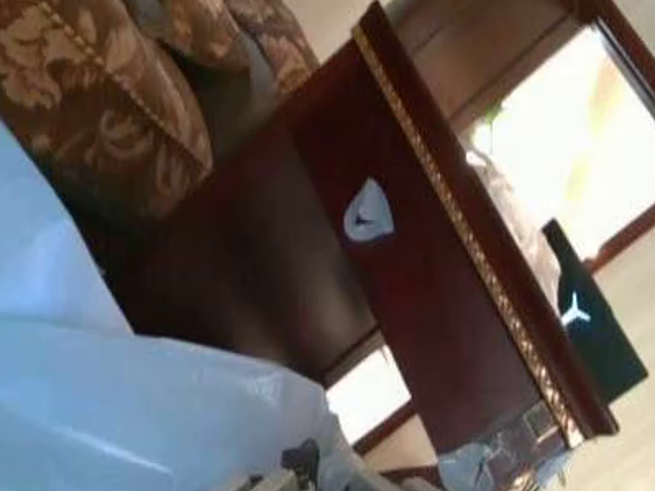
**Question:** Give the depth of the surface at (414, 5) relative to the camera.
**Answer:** Roughly 104.9in.

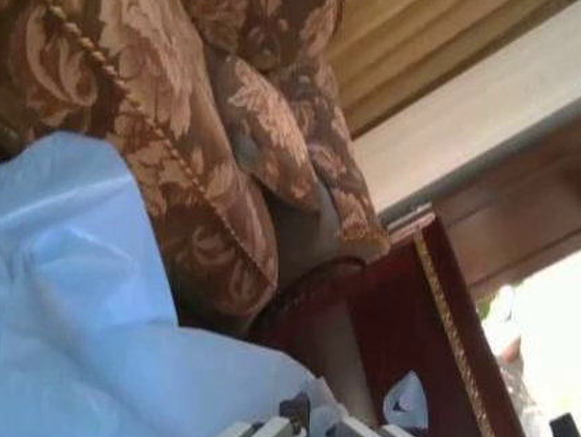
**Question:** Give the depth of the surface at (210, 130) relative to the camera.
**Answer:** Roughly 37.6in.

